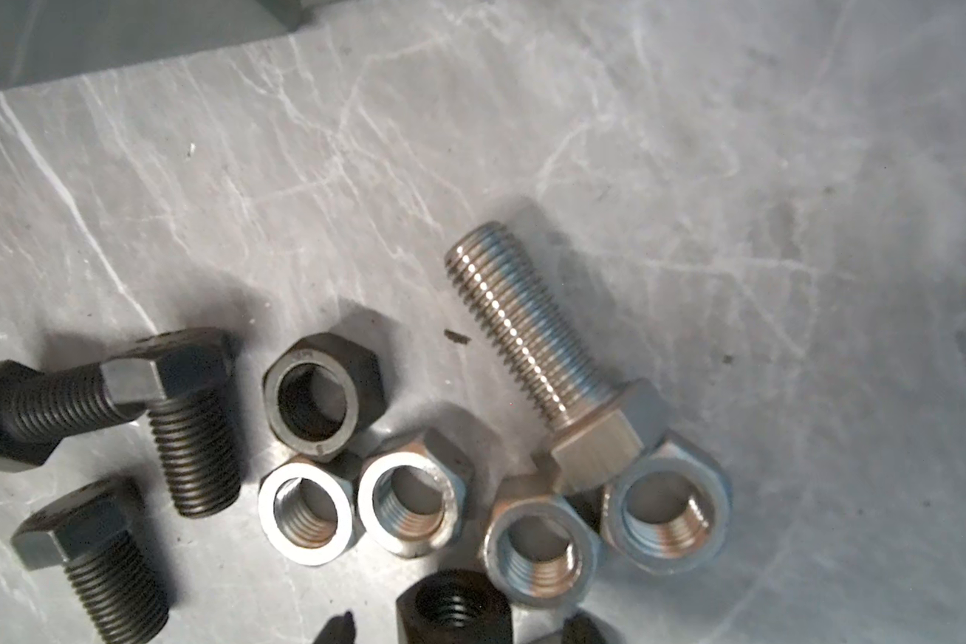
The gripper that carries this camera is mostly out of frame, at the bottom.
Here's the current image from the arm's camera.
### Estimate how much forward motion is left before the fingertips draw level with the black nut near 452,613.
1.4cm or so.

